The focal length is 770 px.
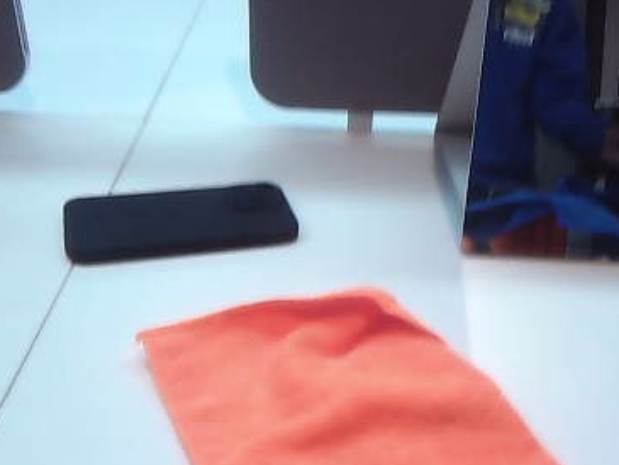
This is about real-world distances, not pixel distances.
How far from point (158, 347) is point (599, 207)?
314mm

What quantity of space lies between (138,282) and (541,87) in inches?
11.57

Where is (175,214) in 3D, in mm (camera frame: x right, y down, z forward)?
(-97, -13, 562)

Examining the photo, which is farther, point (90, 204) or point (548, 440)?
point (90, 204)

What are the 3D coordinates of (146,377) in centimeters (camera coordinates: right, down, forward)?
(-9.0, 8.0, 42.1)

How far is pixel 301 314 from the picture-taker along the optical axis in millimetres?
445

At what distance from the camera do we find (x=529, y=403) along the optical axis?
0.41 meters

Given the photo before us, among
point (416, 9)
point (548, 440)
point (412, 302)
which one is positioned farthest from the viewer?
point (416, 9)

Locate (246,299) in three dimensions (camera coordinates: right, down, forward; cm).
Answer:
(-4.0, 4.3, 48.9)

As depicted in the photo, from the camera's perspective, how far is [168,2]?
1077mm

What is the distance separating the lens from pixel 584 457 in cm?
37.9

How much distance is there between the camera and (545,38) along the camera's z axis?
0.51m

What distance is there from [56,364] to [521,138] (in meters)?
0.33

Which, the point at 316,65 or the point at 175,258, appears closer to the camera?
the point at 175,258

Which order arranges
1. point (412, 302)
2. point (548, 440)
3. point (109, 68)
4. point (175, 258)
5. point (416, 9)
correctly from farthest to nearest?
point (109, 68)
point (416, 9)
point (175, 258)
point (412, 302)
point (548, 440)

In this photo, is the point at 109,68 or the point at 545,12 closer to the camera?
the point at 545,12

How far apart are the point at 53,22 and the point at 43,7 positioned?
0.245 ft

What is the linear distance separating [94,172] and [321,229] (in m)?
0.20

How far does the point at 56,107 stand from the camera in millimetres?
751

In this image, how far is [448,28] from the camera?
2.208 feet

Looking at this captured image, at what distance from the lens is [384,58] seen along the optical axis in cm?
69.0

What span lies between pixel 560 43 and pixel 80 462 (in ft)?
1.26

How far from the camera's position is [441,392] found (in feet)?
1.25
